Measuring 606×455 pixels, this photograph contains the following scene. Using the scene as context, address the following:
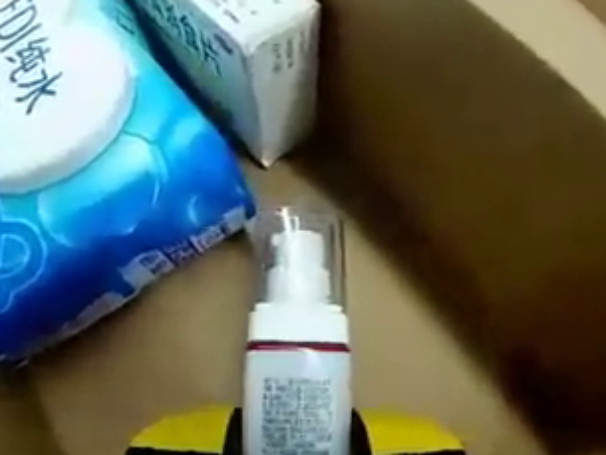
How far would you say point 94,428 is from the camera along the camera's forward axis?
115 millimetres

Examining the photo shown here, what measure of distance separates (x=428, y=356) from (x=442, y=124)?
76 millimetres

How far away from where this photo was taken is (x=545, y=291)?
0.321 feet

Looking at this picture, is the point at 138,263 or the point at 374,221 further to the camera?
the point at 374,221

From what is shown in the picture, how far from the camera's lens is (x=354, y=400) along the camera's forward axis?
125mm

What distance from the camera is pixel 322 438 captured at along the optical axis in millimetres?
97

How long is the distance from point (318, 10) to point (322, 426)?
0.111 meters

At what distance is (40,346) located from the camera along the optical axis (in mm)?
107

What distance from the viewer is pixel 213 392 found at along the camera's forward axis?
0.406ft

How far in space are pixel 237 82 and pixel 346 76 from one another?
0.107 ft

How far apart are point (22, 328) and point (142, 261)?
4.1 centimetres

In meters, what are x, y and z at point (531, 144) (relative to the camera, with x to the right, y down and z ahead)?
(0.050, -0.018, 0.080)

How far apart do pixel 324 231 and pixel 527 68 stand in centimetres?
8.2

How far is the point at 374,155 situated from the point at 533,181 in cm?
5.7

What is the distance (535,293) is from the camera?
10.1 centimetres

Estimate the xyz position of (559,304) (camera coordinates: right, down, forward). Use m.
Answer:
(0.068, 0.020, 0.095)

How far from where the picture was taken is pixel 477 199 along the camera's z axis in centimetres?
10.4

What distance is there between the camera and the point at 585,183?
2.88 inches

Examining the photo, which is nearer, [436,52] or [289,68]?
[436,52]

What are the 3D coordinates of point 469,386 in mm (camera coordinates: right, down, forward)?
(57, 53, 127)
